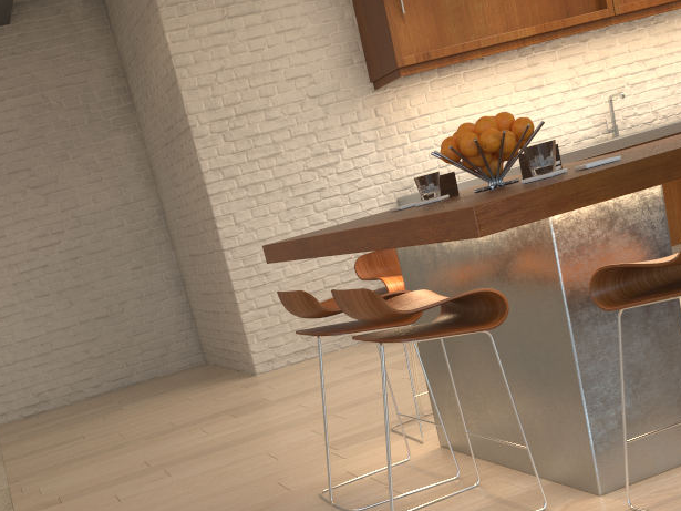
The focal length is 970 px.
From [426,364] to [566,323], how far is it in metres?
0.98

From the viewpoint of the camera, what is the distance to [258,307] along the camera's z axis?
22.2 feet

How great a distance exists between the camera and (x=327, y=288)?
6.94 m

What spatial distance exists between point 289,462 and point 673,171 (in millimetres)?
2157

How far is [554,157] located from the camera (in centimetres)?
287

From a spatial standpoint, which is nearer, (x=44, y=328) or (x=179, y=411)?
(x=179, y=411)

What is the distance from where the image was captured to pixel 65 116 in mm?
7866

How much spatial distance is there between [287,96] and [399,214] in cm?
386

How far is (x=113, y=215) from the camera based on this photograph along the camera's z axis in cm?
796

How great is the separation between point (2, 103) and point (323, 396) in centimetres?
530

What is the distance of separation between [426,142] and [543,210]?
4926 millimetres

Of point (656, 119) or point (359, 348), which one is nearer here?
point (359, 348)

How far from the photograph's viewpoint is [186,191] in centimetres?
718

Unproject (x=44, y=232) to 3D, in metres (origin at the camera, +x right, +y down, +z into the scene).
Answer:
(-2.35, -0.19, 7.75)

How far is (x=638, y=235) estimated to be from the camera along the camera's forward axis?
2.87m

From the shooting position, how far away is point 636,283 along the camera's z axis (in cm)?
265

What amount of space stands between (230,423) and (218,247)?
1810 millimetres

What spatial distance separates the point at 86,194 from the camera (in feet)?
25.9

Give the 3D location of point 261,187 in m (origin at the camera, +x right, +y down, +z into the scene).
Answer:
(-0.54, -0.45, 6.80)

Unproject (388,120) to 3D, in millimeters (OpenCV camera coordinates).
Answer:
(322, -911, 7154)

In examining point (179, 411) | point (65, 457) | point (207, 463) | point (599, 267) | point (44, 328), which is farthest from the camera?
point (44, 328)

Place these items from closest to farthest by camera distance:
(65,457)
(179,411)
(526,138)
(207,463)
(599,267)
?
(599,267), (526,138), (207,463), (65,457), (179,411)
